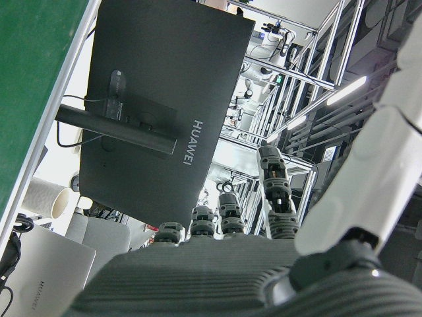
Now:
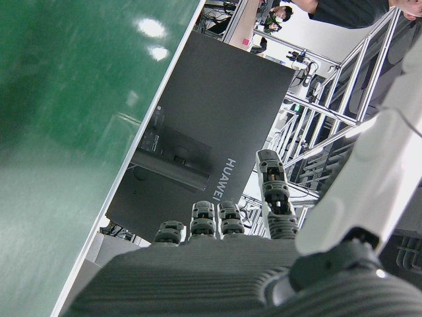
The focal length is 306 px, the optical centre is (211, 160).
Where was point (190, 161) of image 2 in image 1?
[157, 126]
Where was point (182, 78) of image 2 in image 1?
[140, 39]
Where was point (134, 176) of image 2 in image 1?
[102, 147]
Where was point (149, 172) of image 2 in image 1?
[116, 142]
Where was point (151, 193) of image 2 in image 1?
[122, 164]
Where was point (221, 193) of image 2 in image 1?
[191, 157]
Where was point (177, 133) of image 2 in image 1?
[141, 98]
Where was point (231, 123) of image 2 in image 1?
[194, 83]
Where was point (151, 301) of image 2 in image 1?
on the gripper
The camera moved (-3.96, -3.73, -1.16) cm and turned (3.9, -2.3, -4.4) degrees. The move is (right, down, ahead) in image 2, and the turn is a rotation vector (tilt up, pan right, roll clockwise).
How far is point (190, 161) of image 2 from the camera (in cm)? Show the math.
Same point in image 1: (157, 126)
Lens distortion: small
Corrected for the turn = (157, 126) rotated by (-3.9, 2.3, 4.4) degrees = (172, 144)
Parallax in x = 172 - 190 = -18 px
Pixels from centre = 172 - 211 = -39 px
Depth = (focal length * move right - pixels from centre * move ahead) / parallax = (306 * (-3.96) - (-39) * (-1.16)) / (-18) = (-1211.76 - 45.24) / (-18) = -1257 / (-18) = 69.8 cm
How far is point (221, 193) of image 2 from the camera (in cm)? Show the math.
Same point in image 1: (191, 157)
Lens distortion: small
Corrected for the turn = (191, 157) rotated by (-3.9, 2.3, 4.4) degrees = (203, 177)
Parallax in x = 203 - 221 = -18 px
Pixels from centre = 203 - 211 = -8 px
Depth = (focal length * move right - pixels from centre * move ahead) / parallax = (306 * (-3.96) - (-8) * (-1.16)) / (-18) = (-1211.76 - 9.28) / (-18) = -1221.04 / (-18) = 67.8 cm
